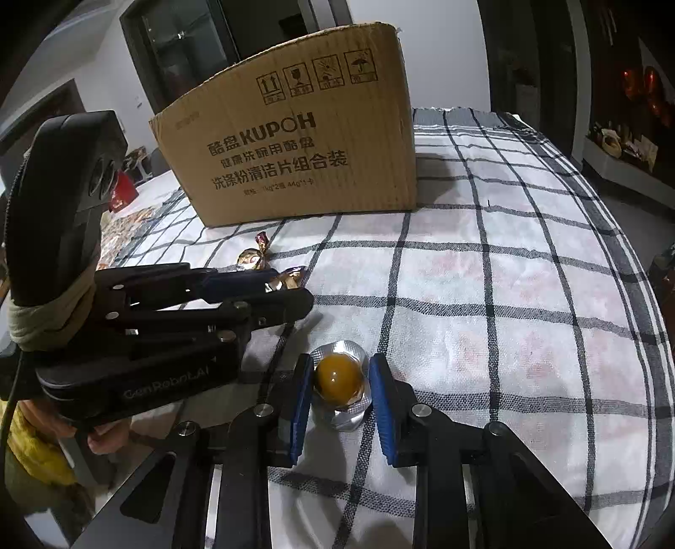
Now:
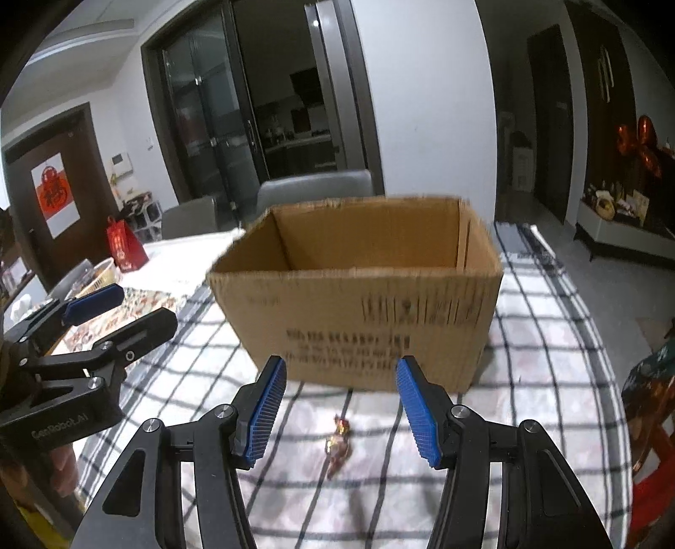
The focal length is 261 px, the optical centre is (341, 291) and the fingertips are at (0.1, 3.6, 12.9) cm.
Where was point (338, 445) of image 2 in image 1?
[254, 261]
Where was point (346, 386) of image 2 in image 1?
[280, 216]
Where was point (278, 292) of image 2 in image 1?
[195, 103]
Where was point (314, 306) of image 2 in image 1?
[223, 106]
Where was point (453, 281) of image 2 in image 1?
[331, 36]
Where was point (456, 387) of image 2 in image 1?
[394, 188]
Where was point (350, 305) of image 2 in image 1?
[250, 91]
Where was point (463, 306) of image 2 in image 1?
[352, 61]
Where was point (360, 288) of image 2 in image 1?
[252, 69]
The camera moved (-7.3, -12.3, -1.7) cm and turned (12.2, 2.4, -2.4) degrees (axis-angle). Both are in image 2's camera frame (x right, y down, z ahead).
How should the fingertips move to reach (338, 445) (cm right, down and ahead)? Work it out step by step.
Same point in image 1: (254, 261)
Lens distortion: too large to triangulate
Estimated depth ≈ 20.5 cm
Right of the camera ≈ -0.2 cm
Down from the camera ≈ 13.9 cm
From the fingertips = (right, down, depth) - fingertips = (-0.2, 13.9, 20.5) - (0.1, 3.6, 12.9) = (-0.3, 10.3, 7.6) cm
Between the fingers? no
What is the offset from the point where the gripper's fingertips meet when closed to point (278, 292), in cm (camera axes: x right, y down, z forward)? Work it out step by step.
Same point in image 1: (195, 103)
Lens distortion: too large to triangulate
Estimated depth ≈ 18.7 cm
Right of the camera = (x - centre x) × depth / focal length = (278 - 341) × 18.7 / 261 = -4.5 cm
Down from the camera = (y - centre y) × depth / focal length = (292 - 291) × 18.7 / 261 = 0.1 cm
From the fingertips = (right, down, depth) - fingertips = (-4.5, 0.1, 18.7) - (0.1, 3.6, 12.9) = (-4.6, -3.5, 5.8) cm
Between the fingers? no
